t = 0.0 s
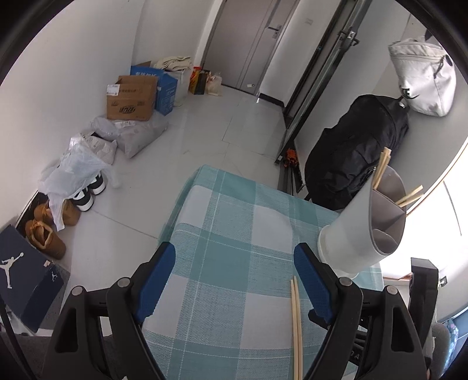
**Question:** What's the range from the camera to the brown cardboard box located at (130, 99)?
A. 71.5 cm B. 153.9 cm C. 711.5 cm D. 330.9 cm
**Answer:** A

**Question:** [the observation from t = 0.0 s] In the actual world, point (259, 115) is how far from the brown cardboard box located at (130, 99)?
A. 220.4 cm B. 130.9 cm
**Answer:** B

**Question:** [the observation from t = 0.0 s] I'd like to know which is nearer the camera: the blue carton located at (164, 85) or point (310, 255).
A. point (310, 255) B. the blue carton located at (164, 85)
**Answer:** A

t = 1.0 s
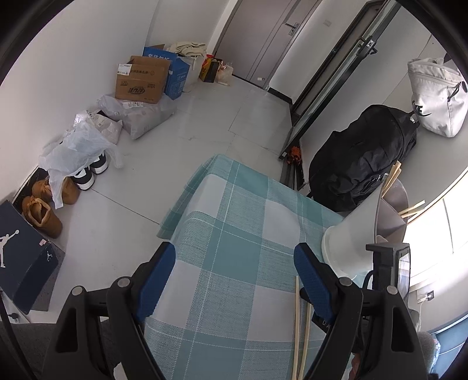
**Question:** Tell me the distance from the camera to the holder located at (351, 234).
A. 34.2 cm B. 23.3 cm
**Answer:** B

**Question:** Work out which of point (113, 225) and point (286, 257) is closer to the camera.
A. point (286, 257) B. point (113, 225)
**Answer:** A

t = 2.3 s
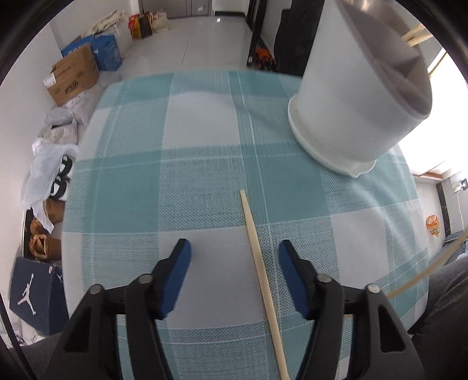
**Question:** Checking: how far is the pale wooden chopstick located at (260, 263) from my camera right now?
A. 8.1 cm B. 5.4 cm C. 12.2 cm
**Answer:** C

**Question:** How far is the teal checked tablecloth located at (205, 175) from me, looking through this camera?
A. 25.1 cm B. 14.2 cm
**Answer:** B

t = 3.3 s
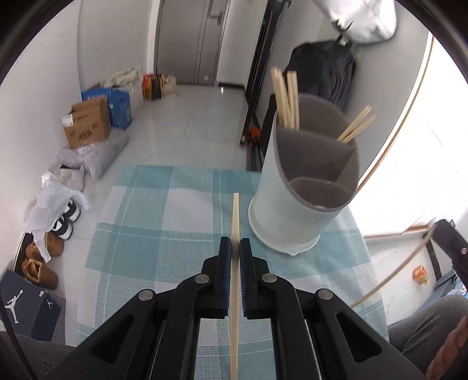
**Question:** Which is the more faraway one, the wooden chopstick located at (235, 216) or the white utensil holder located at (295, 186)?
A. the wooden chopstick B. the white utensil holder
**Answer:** B

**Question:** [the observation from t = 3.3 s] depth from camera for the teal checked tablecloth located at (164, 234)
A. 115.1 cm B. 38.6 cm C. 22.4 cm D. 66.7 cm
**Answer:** C

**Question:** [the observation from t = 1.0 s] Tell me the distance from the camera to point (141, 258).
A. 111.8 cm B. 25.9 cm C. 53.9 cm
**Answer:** C

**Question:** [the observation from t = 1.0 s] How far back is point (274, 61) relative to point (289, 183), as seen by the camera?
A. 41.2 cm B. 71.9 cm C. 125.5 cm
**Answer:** B

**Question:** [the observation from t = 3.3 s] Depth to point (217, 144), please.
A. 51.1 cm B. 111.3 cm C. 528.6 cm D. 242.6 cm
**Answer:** B

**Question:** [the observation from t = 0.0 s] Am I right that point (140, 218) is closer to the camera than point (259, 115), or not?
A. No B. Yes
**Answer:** B

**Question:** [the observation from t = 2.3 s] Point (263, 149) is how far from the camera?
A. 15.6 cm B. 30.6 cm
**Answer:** A

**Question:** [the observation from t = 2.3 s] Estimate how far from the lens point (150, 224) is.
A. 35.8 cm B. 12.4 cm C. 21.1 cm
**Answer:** B

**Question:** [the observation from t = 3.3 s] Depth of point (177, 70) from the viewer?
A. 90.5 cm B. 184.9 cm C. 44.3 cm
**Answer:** B

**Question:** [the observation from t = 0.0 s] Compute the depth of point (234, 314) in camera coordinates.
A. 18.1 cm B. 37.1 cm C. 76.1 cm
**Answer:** A

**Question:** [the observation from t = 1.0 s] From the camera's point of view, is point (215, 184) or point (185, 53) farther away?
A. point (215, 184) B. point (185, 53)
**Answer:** B

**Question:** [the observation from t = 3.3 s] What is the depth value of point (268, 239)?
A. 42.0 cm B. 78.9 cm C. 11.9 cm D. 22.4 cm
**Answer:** D

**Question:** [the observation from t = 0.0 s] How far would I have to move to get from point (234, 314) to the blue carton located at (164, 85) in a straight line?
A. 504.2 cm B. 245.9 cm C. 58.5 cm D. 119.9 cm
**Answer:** D

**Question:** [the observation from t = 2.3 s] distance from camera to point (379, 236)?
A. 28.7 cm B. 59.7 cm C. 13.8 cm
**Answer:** C

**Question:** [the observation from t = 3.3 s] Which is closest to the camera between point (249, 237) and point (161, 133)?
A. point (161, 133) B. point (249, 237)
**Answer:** B

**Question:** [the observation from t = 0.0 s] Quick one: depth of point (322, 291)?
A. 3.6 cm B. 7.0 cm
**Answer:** B

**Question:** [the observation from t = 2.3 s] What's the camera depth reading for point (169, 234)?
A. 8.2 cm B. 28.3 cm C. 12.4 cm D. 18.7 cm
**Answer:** C

